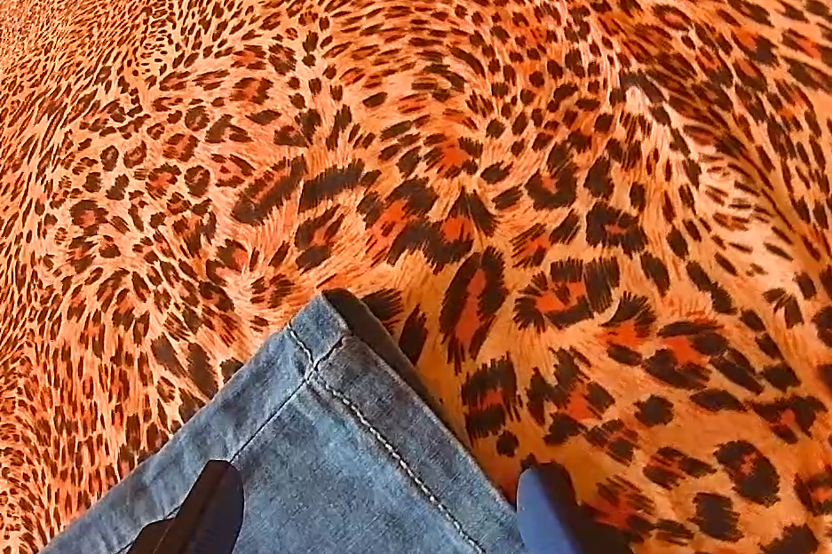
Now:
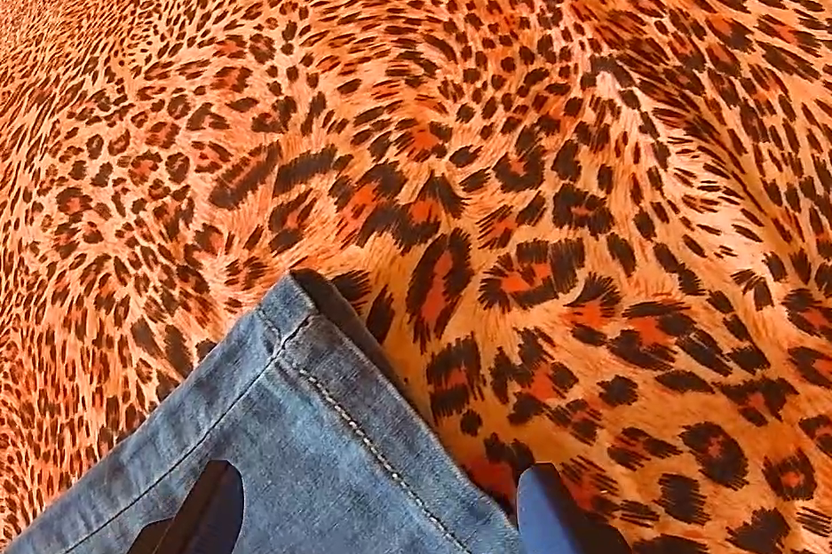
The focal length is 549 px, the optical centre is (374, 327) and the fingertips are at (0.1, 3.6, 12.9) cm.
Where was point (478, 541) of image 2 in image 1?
out of view
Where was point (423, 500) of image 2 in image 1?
[460, 522]
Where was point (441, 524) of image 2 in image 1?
[479, 546]
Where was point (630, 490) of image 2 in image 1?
[666, 509]
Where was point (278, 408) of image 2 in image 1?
[310, 430]
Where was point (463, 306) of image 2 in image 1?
[498, 326]
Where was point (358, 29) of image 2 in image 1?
[381, 41]
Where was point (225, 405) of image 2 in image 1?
[254, 426]
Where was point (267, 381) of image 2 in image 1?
[299, 403]
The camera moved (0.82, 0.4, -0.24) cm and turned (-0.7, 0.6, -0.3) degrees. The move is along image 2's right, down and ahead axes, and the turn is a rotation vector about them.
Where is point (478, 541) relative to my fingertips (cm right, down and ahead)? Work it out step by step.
In image 1: out of view, so can't triangulate
Depth ≈ 13.1 cm
Right of the camera ≈ 2.7 cm
Down from the camera ≈ 5.5 cm
Offset = (right, down, depth) − fingertips = (2.7, 5.5, 13.1) − (0.1, 3.6, 12.9) = (2.6, 1.9, 0.2) cm
Would the fingertips close on that exact spot? maybe
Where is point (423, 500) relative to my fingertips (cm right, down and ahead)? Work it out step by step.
In image 1: (460, 522)
Lens distortion: too large to triangulate
Depth ≈ 14.0 cm
Right of the camera ≈ 1.3 cm
Down from the camera ≈ 4.6 cm
Offset = (right, down, depth) − fingertips = (1.3, 4.6, 14.0) − (0.1, 3.6, 12.9) = (1.2, 1.0, 1.1) cm
Would the fingertips close on that exact spot? maybe
